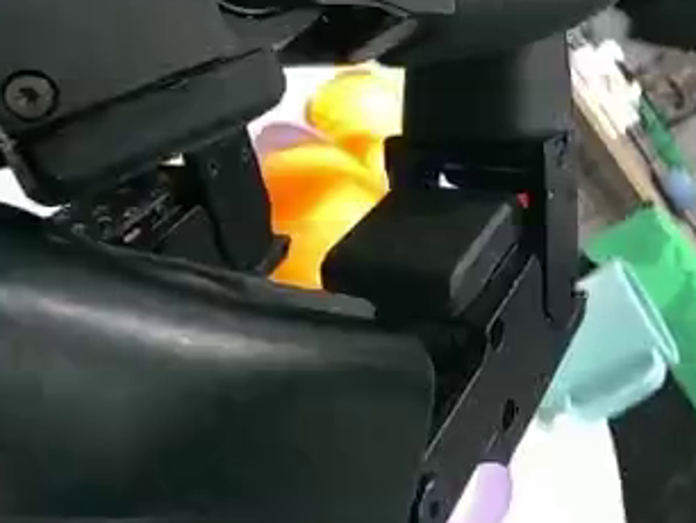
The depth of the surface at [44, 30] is 3 in.
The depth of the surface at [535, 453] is 21 in.
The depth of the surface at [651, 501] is 36 in.
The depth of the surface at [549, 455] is 22 in.
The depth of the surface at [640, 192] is 83 in.
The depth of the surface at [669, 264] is 45 in.
